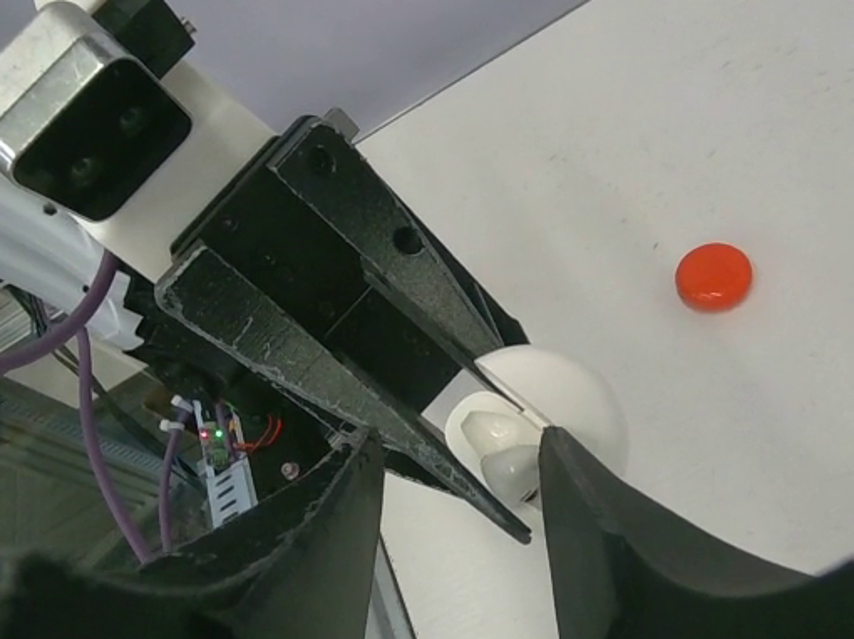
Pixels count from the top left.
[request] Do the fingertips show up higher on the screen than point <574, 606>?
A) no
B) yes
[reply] B)
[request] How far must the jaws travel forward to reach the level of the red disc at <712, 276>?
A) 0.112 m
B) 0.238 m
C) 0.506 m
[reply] B)
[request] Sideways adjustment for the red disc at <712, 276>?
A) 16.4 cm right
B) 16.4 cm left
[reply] A)
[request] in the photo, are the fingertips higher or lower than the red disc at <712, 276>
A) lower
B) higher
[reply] A)
